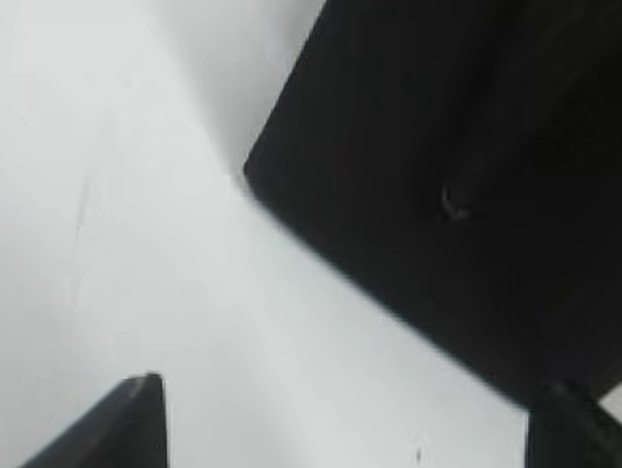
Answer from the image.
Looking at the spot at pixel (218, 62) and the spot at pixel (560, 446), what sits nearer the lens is the spot at pixel (560, 446).
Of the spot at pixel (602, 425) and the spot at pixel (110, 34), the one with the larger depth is the spot at pixel (110, 34).
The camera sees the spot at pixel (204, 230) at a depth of 295 millimetres.
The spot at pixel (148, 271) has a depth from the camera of 287 millimetres.
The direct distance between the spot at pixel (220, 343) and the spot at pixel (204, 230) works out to 43 millimetres.
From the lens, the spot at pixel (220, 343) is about 281 millimetres away.
